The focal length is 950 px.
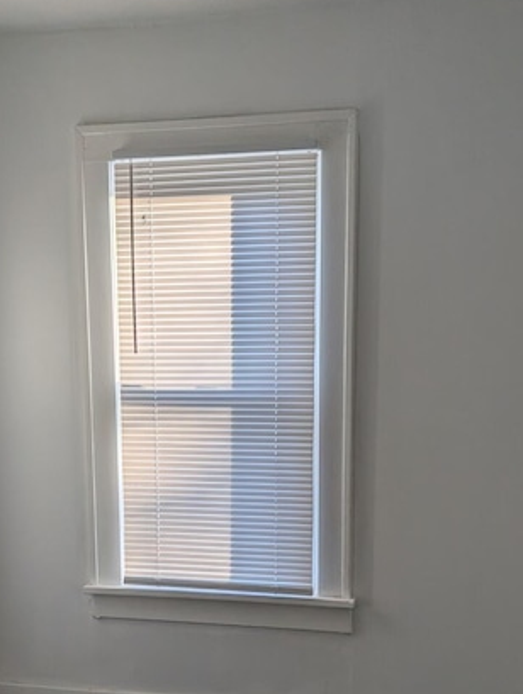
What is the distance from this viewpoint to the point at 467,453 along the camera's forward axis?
3133mm

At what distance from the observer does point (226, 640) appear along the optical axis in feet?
11.0

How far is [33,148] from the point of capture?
350 centimetres

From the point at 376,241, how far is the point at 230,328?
572 millimetres

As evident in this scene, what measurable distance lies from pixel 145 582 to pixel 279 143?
1.62 m

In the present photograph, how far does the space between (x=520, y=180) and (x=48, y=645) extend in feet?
7.78

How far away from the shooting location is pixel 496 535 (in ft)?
10.2

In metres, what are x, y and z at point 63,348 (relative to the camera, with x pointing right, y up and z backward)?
(-0.71, -0.01, -3.49)

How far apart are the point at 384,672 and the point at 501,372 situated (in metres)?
1.12

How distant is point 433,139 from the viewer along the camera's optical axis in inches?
124

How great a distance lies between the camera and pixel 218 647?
11.0 feet

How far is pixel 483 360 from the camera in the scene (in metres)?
3.12

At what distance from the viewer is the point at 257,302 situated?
130 inches

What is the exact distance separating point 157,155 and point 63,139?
37 cm

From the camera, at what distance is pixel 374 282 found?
320cm

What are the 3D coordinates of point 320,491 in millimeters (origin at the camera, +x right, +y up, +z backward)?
(202, -499, -3244)

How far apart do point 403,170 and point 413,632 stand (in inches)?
60.9

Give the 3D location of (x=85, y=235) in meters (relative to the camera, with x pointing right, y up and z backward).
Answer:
(-0.62, 0.38, -3.45)
